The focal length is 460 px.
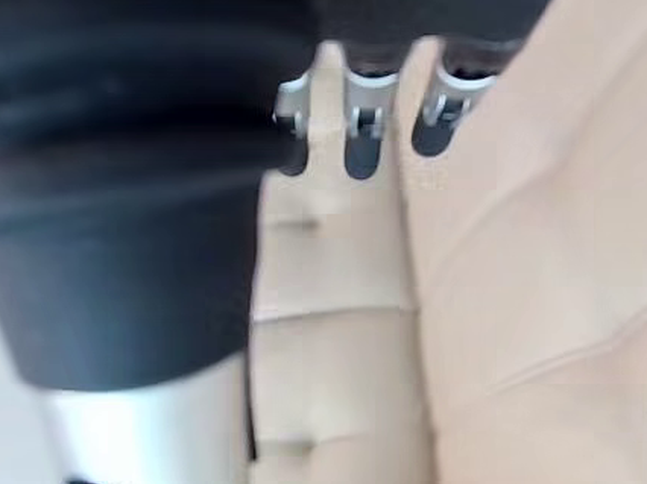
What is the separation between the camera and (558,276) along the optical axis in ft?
1.48

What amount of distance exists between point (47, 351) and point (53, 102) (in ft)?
0.12

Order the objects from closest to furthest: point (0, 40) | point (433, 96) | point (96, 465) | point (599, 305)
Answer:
point (0, 40)
point (96, 465)
point (433, 96)
point (599, 305)

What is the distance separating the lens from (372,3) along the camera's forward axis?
7.5 centimetres

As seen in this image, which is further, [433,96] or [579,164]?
[579,164]

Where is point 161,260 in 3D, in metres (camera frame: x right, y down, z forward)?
(-0.022, 0.003, 0.062)

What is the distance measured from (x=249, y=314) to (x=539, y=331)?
0.45m

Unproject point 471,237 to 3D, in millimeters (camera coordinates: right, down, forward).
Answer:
(185, -4, 596)

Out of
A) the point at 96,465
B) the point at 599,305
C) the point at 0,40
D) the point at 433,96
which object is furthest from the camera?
the point at 599,305

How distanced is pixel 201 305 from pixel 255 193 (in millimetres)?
18

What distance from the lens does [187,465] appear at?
0.08 meters

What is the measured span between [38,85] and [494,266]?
544 millimetres

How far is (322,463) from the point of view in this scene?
58.6cm

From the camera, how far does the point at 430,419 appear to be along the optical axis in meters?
0.60

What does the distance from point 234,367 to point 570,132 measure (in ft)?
1.57

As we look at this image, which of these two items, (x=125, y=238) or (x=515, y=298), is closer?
(x=125, y=238)

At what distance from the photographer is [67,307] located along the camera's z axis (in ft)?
0.21

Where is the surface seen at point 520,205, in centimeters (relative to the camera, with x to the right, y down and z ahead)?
(21.3, -3.8, 52.3)

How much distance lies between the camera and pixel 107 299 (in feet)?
0.21

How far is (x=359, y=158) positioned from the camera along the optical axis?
7.12 inches

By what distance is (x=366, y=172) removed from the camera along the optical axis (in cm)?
19.0

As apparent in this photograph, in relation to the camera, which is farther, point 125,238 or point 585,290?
point 585,290

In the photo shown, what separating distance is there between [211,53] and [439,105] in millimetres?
113
